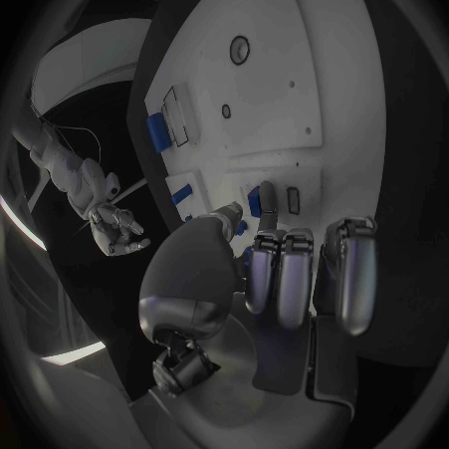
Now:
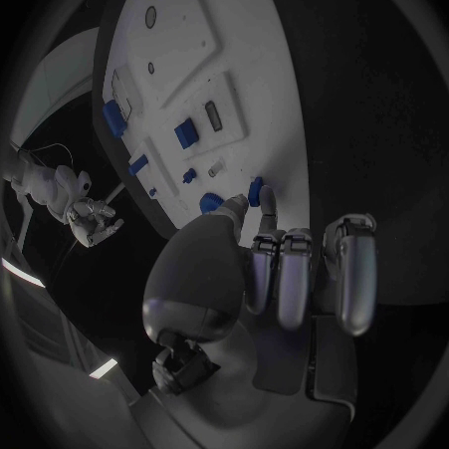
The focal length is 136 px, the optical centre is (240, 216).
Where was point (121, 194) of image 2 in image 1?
[141, 190]
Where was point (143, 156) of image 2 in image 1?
[188, 186]
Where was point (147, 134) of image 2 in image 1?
[197, 167]
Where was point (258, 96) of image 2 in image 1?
[340, 203]
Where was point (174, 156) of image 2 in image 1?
[226, 203]
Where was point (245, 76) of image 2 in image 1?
[335, 182]
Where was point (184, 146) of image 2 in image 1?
[254, 216]
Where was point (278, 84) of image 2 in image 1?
[360, 203]
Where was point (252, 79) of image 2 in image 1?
[341, 188]
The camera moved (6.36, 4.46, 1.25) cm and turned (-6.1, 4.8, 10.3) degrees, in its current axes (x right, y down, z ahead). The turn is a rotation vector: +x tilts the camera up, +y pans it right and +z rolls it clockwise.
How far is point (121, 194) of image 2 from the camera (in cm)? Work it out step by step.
In image 1: (141, 190)
Lens distortion: too large to triangulate
Depth by eye ≈ 119.4 cm
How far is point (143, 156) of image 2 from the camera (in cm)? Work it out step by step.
In image 1: (188, 186)
Lens distortion: too large to triangulate
Depth by eye ≈ 21.5 cm
